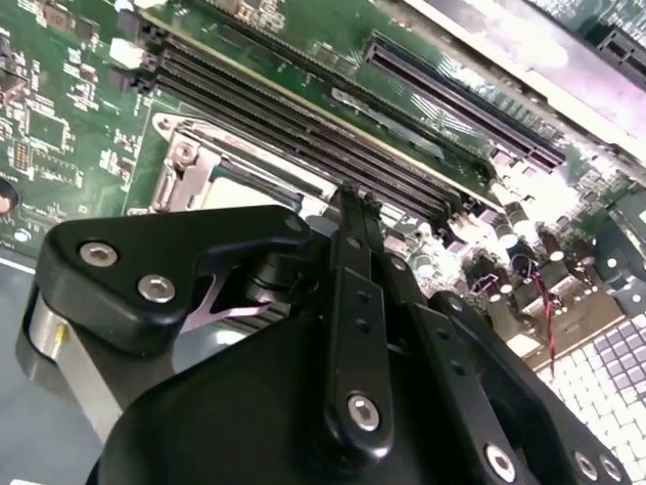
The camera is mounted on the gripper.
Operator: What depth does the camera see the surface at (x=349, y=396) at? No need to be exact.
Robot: ~6 centimeters
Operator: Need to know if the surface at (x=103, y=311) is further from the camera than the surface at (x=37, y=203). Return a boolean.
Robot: False
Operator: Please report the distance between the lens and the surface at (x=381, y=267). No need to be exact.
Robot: ~12 centimeters
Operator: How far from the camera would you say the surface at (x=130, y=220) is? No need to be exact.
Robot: ~8 centimeters
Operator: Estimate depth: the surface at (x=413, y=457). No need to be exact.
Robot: ~7 centimeters
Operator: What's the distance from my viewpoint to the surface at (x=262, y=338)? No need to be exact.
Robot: ~8 centimeters
